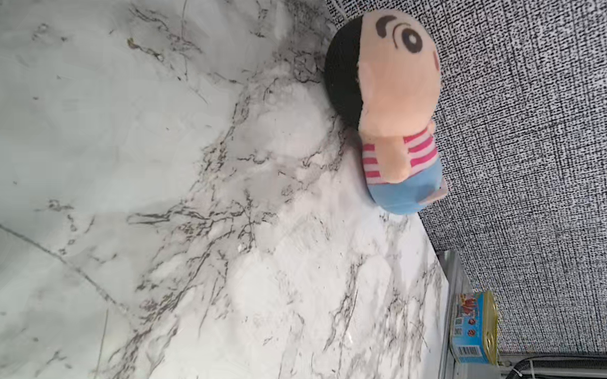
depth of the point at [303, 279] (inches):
9.9
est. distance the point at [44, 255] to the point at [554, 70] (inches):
18.4
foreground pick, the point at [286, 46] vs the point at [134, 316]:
point at [134, 316]
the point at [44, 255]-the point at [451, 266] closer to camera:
point at [44, 255]
